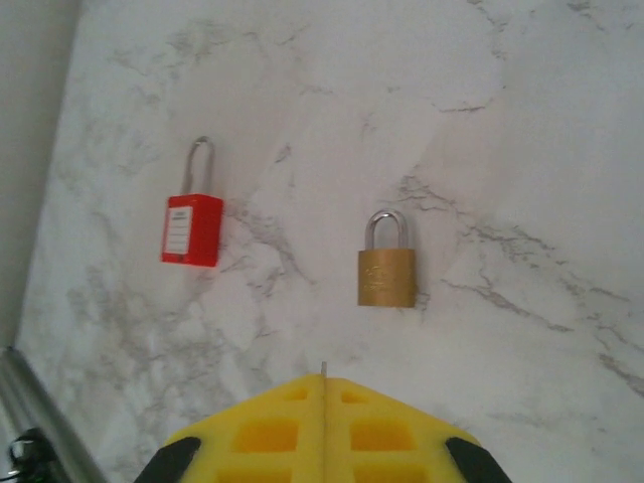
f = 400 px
(1) Quick question, how long is the small brass padlock @ (x=385, y=269)? Round it.
Solution: 4 cm.
(2) Is the small brass padlock @ (x=385, y=269) more than 6 cm in width?
Solution: No.
